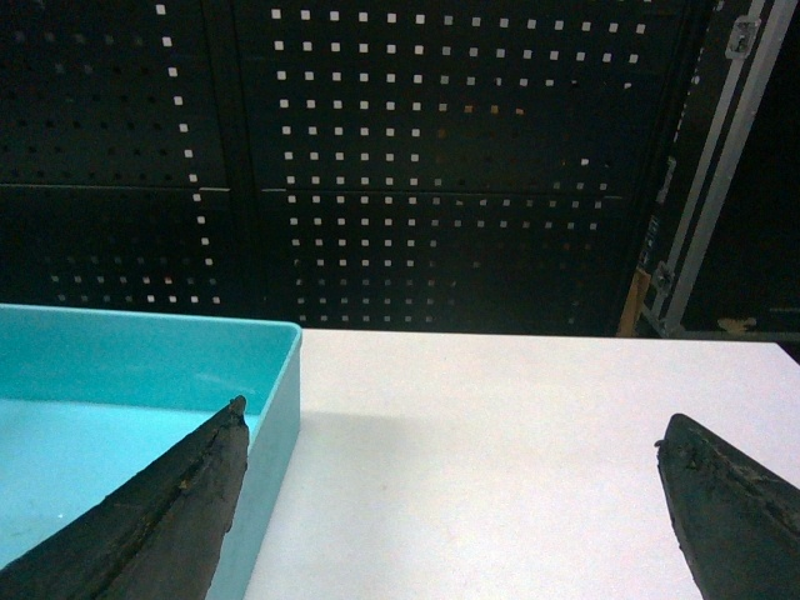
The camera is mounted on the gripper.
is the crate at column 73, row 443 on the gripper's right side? No
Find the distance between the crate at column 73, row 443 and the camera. It's about 408 millimetres away.
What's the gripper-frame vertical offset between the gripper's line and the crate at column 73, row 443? About 229 millimetres down.
